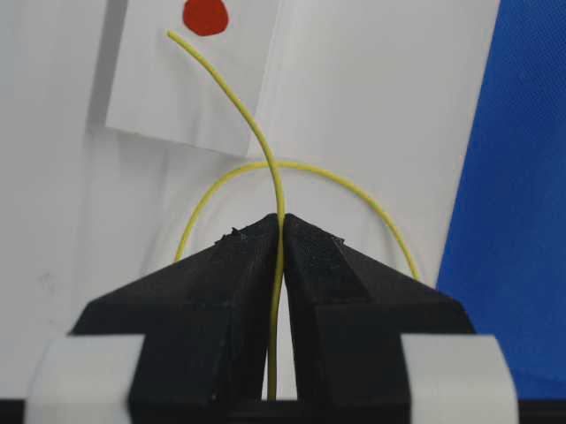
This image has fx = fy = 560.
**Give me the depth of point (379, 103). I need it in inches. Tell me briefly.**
Its depth is about 9.1 in.

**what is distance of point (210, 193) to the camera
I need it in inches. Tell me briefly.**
Its depth is about 9.0 in.

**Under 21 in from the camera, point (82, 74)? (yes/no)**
Yes.

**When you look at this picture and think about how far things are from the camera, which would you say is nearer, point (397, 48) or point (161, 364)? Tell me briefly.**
Point (161, 364), it seems.

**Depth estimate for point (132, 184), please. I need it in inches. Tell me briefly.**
Around 9.1 in.

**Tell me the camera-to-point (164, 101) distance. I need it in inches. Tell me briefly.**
I'd say 8.3 in.

